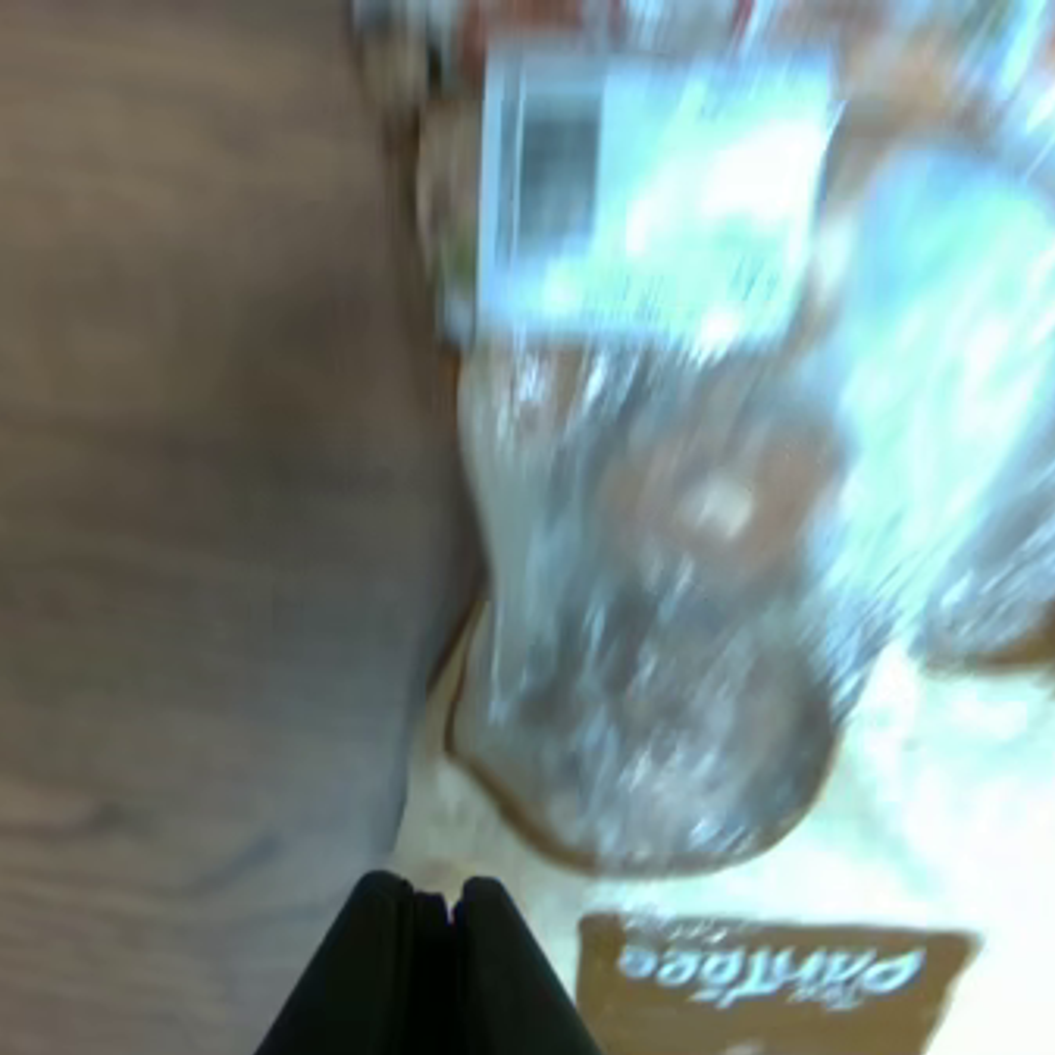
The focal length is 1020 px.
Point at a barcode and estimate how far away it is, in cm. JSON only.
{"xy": [555, 167], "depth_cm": 14.9}
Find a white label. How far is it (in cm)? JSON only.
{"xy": [652, 154], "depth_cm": 14.7}
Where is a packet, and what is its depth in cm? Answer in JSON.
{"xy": [874, 252], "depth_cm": 15.2}
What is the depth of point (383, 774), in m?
0.224
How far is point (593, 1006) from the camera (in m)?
0.193
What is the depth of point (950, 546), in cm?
17.2
